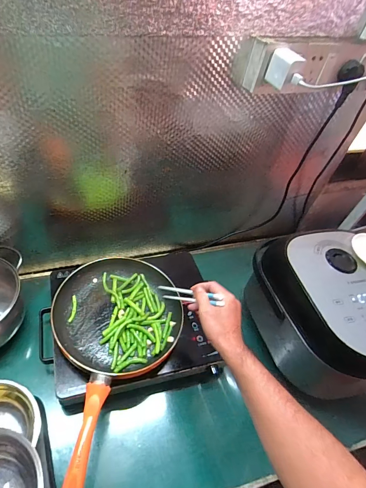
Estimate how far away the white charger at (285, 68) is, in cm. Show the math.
Edges: (293, 50), (272, 86)
Real span ≈ 7.4 cm
Apparent span = sqrt((293 - 272)^2 + (86 - 50)^2) = 42 px
Focal length ≈ 290 px
Distance from the camera = focal length * real span / apparent span = 290 * 7.4 / 42 = 51.1 cm
